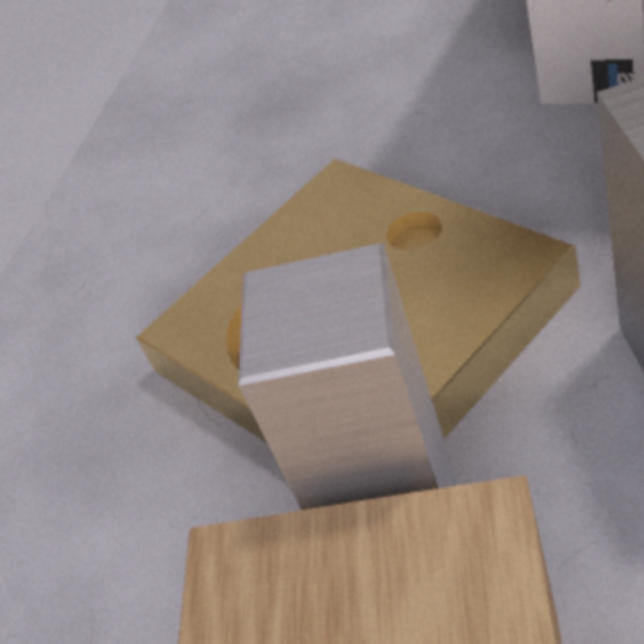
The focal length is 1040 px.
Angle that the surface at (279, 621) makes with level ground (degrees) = 0
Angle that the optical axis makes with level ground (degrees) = 44
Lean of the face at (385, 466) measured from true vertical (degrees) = 0
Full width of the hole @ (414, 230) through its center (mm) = 15
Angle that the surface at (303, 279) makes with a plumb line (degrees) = 90
